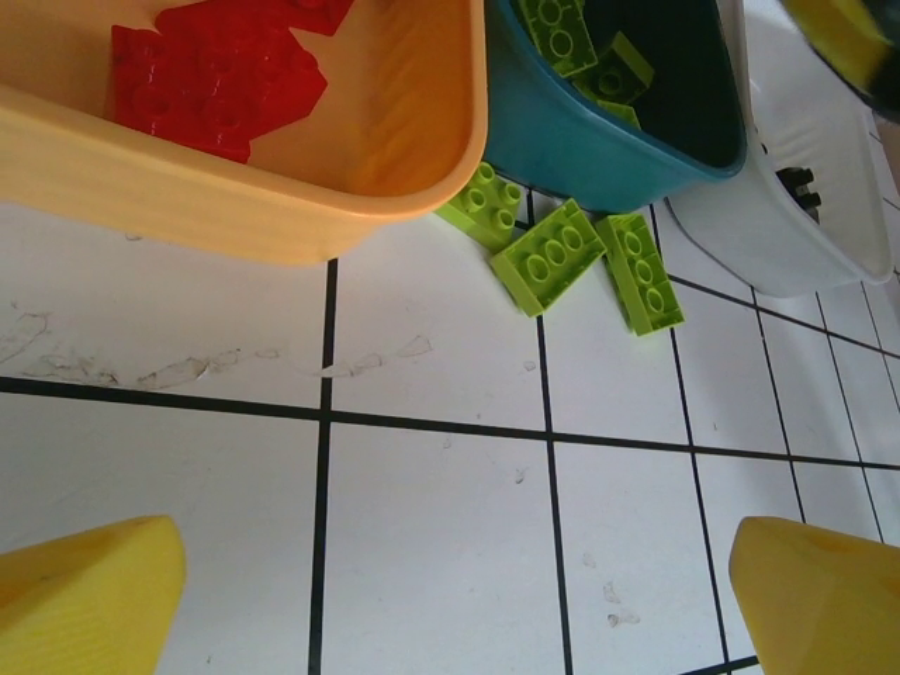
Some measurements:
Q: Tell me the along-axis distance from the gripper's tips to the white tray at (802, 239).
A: 9.2 inches
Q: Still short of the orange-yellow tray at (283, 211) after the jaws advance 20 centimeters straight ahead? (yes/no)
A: no
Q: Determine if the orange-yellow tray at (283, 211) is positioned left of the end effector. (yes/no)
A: yes
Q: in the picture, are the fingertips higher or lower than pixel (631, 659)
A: higher
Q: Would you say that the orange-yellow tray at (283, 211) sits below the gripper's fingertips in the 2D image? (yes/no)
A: no
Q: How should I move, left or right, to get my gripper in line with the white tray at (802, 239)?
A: right
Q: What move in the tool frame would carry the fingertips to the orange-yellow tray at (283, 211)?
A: left by 1.7 inches, up by 1.6 inches, forward by 2.6 inches
